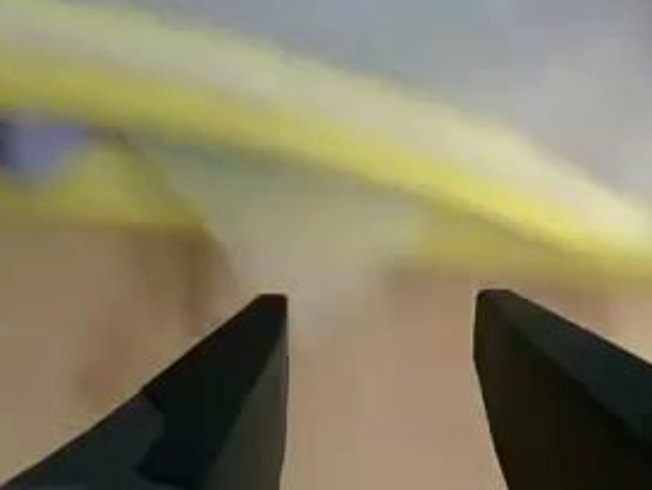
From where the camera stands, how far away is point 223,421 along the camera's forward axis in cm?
6.8

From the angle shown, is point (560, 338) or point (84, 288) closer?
point (560, 338)

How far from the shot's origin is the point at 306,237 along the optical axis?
6.86 inches

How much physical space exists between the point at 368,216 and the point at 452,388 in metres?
0.046

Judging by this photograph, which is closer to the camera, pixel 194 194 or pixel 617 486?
pixel 617 486

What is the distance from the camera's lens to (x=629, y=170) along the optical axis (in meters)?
0.214

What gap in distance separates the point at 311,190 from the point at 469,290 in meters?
0.047

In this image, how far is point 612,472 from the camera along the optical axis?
0.226ft

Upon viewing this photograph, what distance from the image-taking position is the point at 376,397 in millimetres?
178

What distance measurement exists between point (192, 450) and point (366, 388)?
0.117 metres

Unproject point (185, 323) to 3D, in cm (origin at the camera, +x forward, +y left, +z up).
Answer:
(16.3, 3.0, -1.6)

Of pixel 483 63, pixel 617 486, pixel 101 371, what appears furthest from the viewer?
pixel 483 63

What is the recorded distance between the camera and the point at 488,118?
0.644 ft

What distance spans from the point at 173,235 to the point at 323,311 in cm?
3.8

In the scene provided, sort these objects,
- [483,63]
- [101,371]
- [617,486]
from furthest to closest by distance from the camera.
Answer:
[483,63]
[101,371]
[617,486]

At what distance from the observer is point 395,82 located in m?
0.186

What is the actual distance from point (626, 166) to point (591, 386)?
155 millimetres

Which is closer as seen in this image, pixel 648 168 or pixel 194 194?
pixel 194 194

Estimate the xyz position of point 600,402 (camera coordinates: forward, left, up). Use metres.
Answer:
(0.071, -0.025, -0.014)

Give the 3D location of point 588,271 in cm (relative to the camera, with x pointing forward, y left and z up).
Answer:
(20.5, -7.0, -0.7)

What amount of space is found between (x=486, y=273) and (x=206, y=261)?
7.1 cm

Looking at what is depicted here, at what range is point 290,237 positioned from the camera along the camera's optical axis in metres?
0.173

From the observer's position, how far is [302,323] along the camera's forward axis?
17.3cm
